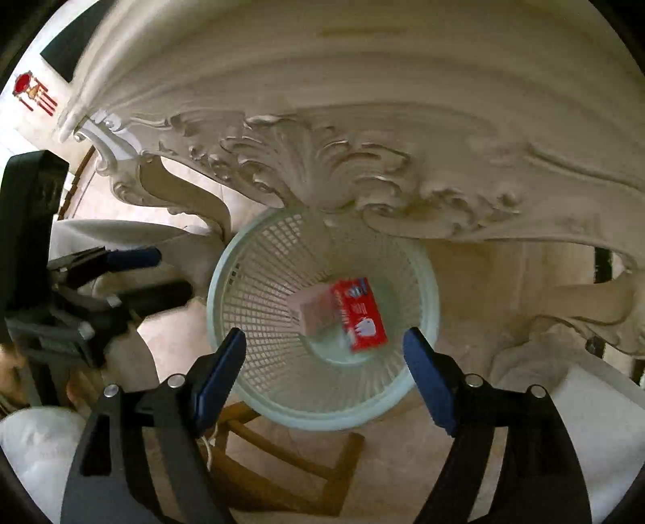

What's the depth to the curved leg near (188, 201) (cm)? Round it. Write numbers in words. Forty-one centimetres
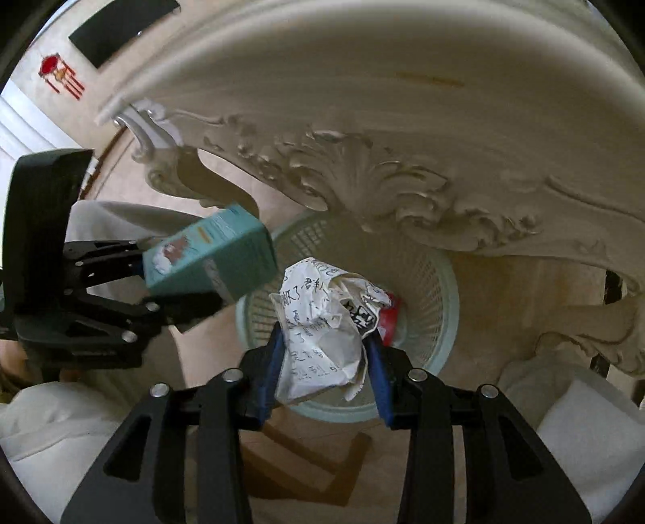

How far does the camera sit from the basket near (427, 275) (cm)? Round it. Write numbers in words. Twenty-eight centimetres
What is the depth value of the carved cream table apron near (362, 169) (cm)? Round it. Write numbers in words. Fifteen centimetres
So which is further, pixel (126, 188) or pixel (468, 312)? Pixel (126, 188)
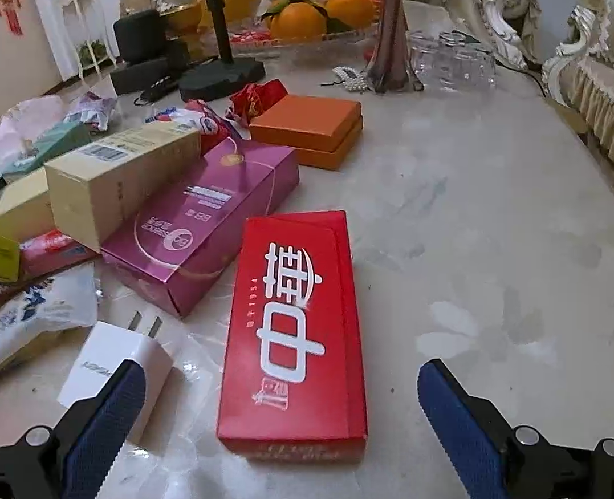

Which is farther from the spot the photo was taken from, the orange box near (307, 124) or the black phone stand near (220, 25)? The black phone stand
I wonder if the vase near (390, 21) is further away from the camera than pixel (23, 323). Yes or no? Yes
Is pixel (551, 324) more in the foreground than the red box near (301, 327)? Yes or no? No
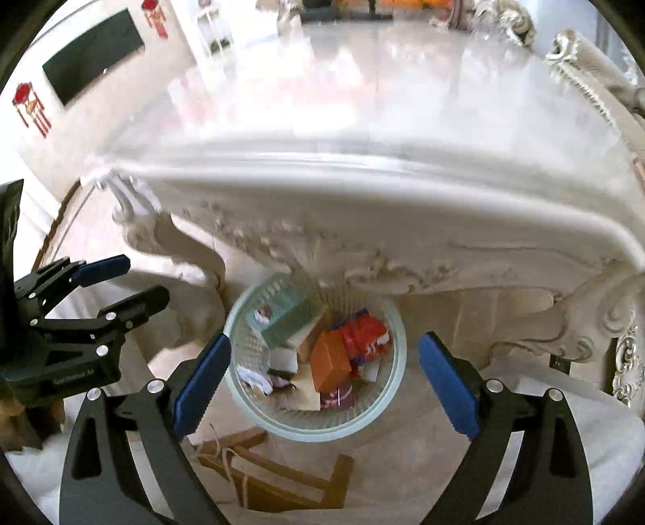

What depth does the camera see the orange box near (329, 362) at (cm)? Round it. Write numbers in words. Thirty-two centimetres
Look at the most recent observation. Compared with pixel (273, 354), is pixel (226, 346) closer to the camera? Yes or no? Yes
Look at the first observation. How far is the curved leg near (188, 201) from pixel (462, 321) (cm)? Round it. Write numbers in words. Fifty-six centimetres
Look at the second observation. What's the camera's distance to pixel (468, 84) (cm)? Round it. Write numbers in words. Six centimetres
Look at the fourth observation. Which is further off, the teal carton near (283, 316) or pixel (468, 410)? The teal carton near (283, 316)
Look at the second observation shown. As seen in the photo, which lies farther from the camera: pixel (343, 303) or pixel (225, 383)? Pixel (343, 303)
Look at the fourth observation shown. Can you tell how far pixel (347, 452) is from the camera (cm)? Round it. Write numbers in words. Forty-two centimetres
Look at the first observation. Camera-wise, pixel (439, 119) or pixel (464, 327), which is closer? Pixel (439, 119)
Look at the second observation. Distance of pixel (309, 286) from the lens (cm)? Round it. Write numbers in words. Eleven centimetres
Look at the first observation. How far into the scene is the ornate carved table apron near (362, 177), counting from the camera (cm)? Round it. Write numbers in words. Thirteen centimetres
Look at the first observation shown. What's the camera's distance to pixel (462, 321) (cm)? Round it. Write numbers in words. Thirty-nine centimetres
